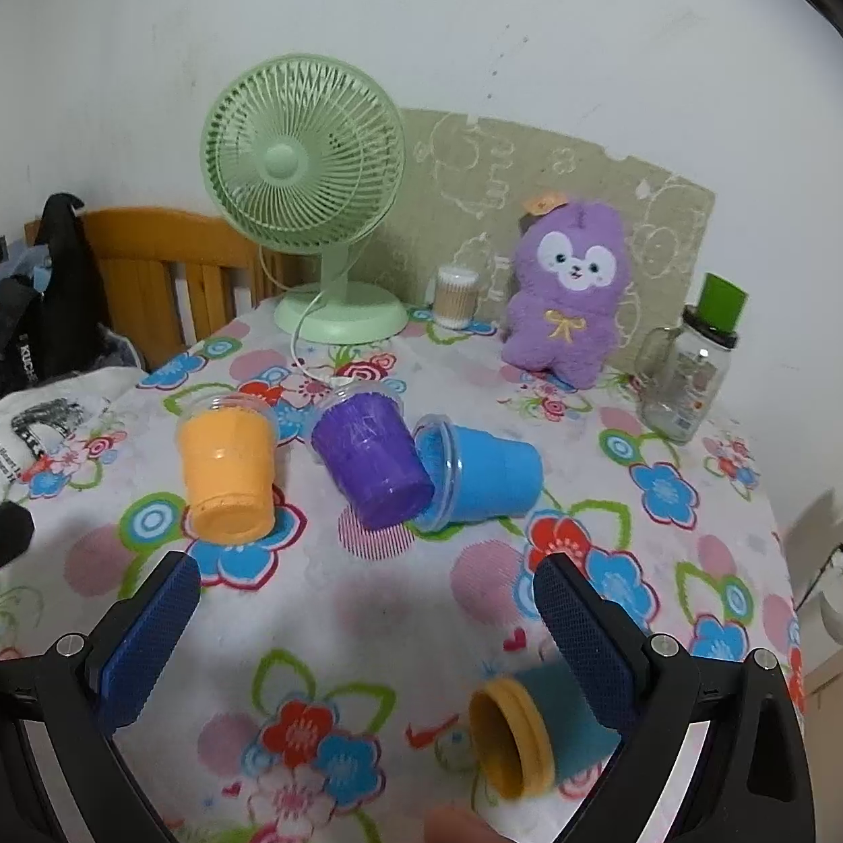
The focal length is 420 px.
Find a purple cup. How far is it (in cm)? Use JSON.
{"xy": [360, 436], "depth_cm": 25.8}
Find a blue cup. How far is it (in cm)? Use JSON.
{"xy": [483, 476], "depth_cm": 24.5}
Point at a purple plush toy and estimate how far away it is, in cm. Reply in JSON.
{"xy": [573, 271], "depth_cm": 38.4}
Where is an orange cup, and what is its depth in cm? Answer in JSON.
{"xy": [225, 439], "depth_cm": 24.7}
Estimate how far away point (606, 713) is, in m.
0.062
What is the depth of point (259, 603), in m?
0.231
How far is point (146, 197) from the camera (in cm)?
64.3
